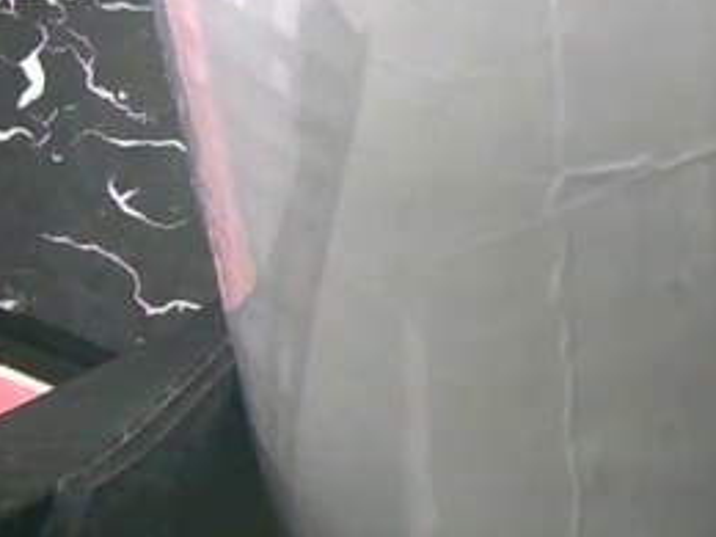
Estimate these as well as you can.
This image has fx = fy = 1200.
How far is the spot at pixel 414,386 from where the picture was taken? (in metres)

0.08 metres

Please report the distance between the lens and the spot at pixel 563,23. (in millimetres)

65 millimetres

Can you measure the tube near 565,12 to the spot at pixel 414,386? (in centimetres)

3 centimetres

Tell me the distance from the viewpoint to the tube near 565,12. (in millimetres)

64 millimetres

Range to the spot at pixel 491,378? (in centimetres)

8 centimetres

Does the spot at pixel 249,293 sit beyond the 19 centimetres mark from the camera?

no

